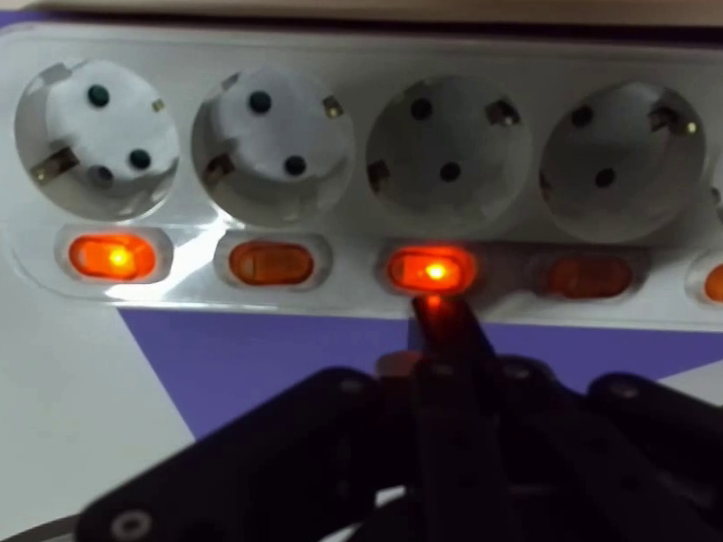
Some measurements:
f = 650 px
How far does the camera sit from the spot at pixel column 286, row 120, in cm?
17.0
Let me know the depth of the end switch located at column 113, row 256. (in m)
0.167
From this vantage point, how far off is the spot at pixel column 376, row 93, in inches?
6.0
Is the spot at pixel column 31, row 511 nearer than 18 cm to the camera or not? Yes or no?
No
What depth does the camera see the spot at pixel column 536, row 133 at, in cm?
15.7
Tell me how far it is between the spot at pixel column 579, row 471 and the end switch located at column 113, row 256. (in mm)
124
